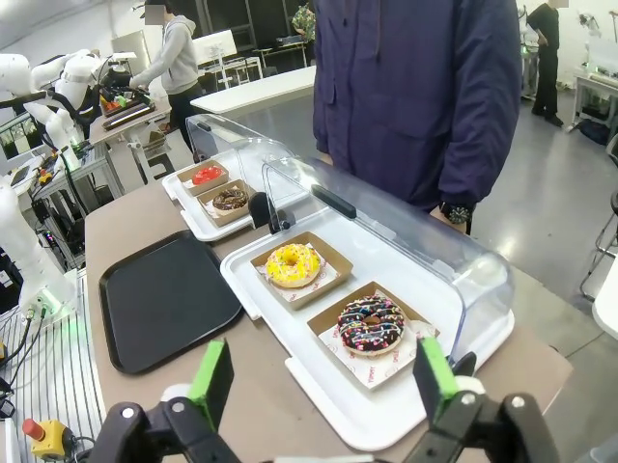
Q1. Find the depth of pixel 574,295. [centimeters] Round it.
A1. around 138 cm

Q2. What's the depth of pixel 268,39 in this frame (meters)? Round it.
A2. around 4.75 m

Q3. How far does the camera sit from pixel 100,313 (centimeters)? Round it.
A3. around 61 cm

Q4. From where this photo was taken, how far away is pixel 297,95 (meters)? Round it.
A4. around 1.84 m

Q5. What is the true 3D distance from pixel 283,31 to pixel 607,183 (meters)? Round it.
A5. around 4.83 m

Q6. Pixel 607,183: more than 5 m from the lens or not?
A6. no

